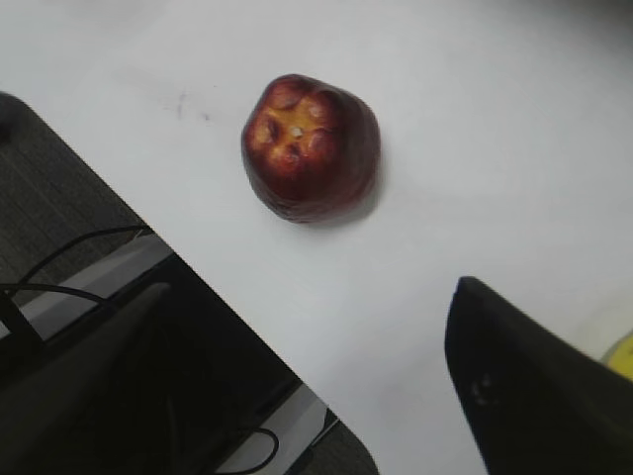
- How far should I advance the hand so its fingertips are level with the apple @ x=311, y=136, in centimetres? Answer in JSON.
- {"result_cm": 9.9}
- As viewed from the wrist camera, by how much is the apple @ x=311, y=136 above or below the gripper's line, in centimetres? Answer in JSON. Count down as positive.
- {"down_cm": -2.1}
